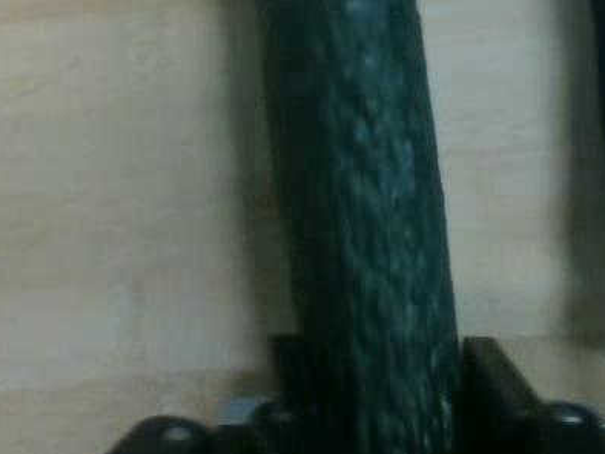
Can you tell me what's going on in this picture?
A long, dark green object that looks like a cucumber lies on a pale wooden surface, with black gripper parts on either side of it at the bottom. The picture is rather blurry, and a sliver of something dark shows at the top of the right edge.
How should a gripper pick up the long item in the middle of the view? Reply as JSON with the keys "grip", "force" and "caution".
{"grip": "close the fingers on its two long sides", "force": "gentle but steady", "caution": "avoid squeezing hard enough to bruise or dent it"}
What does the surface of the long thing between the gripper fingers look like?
It looks bumpy and uneven, with lighter, shiny flecks along it.
Guess how far the cucumber at (361, 204) is from the lens.
About 16.5 cm.
